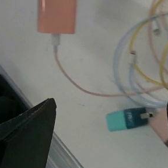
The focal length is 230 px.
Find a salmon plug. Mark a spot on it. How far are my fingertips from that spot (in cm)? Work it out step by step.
Where the fingertips would meet: pixel (111, 104), depth ~ 14.9 cm
Salmon plug: pixel (56, 13), depth ~ 24.4 cm
Ahead = object depth - fingertip depth = 24.4 - 14.9 = 9.5 cm
Right of the fingertips ~ -5.9 cm
Down from the fingertips ~ -8.6 cm
Straight-line distance = sqrt(ahead**2 + right**2 + down**2) = sqrt(9.5**2 + (-5.9)**2 + (-8.6)**2) = 14.1 cm
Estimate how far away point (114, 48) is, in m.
0.370
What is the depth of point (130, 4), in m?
0.358
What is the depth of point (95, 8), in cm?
39.6
